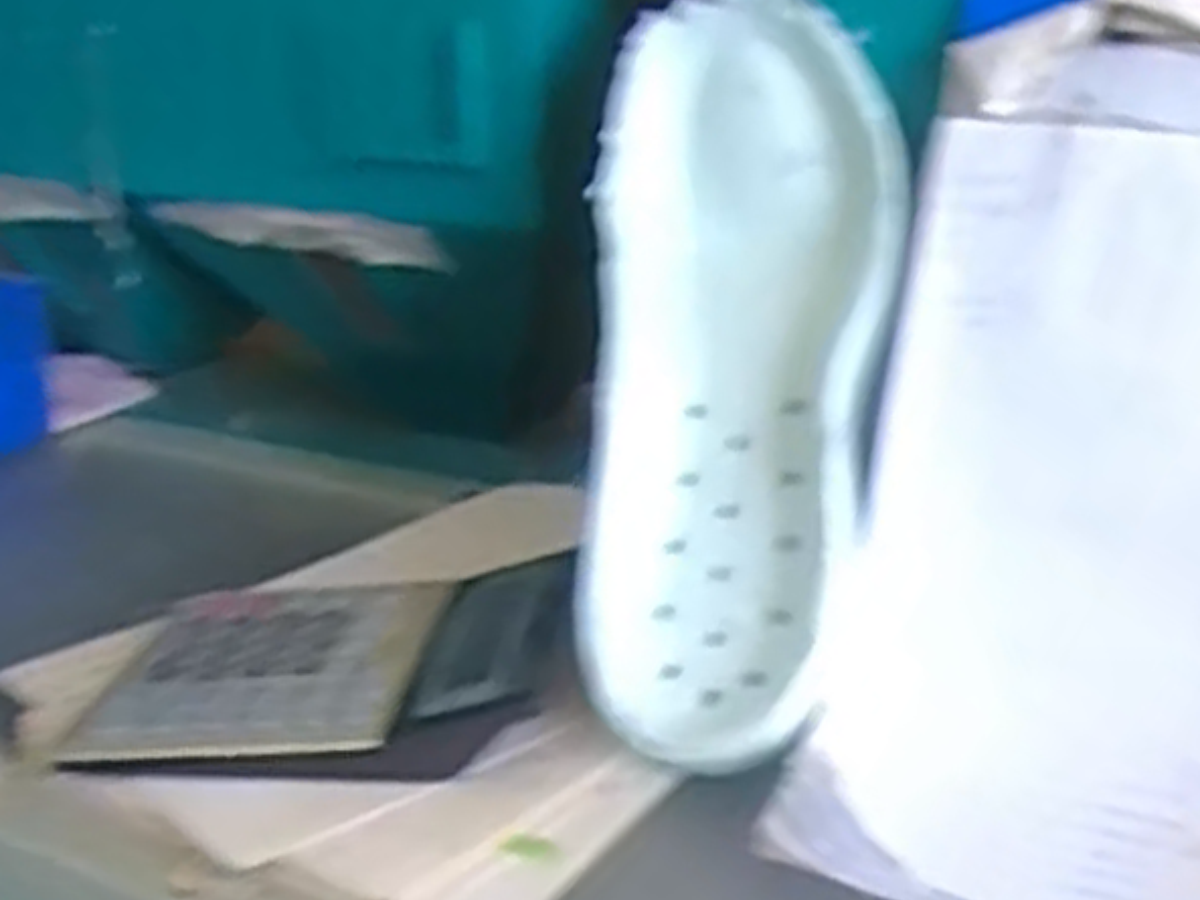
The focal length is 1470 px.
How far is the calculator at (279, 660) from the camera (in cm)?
58.7
